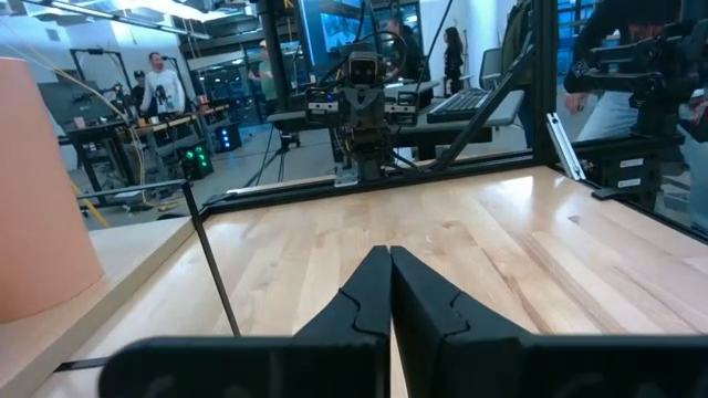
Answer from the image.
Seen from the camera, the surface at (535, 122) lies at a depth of 28.9 inches.
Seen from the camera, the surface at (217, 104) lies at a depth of 203.1 inches.
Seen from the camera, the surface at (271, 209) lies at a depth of 30.0 inches.
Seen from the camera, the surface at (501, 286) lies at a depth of 15.3 inches.
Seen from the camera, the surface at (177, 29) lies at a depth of 191.6 inches.
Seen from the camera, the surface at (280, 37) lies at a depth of 48.1 inches.
